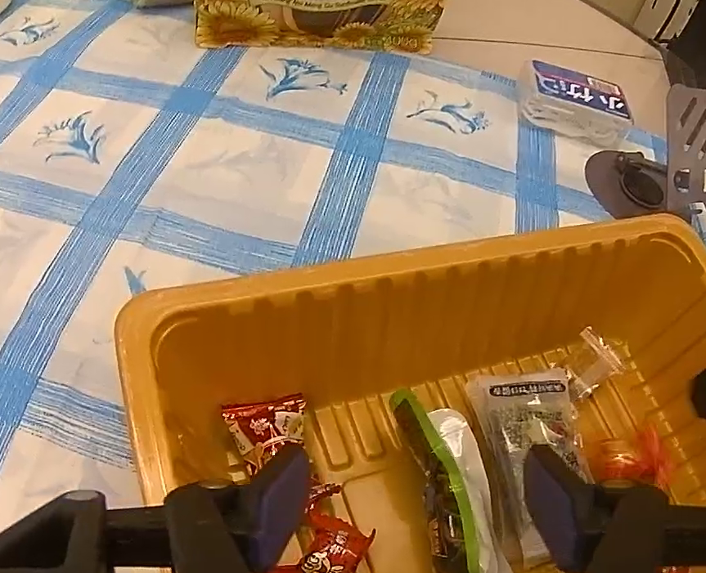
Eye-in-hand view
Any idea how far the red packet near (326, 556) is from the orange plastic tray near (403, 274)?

about 112 mm

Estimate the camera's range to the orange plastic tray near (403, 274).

about 237 mm

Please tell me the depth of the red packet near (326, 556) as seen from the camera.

about 209 mm

